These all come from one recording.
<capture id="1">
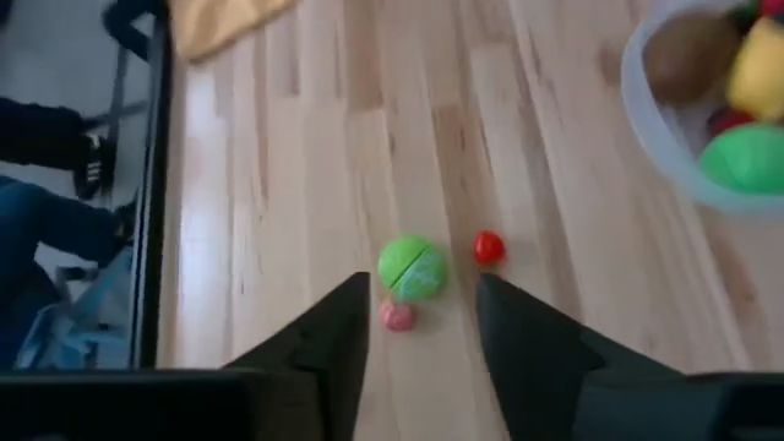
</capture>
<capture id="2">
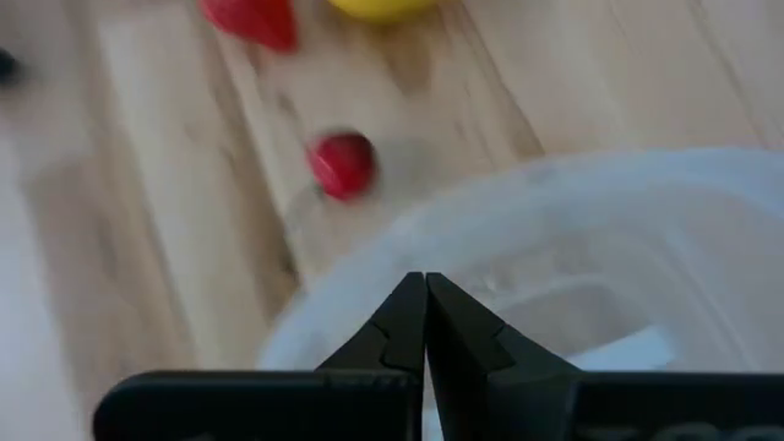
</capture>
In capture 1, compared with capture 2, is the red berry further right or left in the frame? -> right
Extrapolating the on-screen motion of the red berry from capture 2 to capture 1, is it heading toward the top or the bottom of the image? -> the bottom
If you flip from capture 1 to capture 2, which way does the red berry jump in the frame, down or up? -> up
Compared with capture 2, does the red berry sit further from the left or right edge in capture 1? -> left
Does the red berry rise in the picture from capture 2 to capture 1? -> no
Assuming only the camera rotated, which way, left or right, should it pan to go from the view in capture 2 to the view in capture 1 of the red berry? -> left
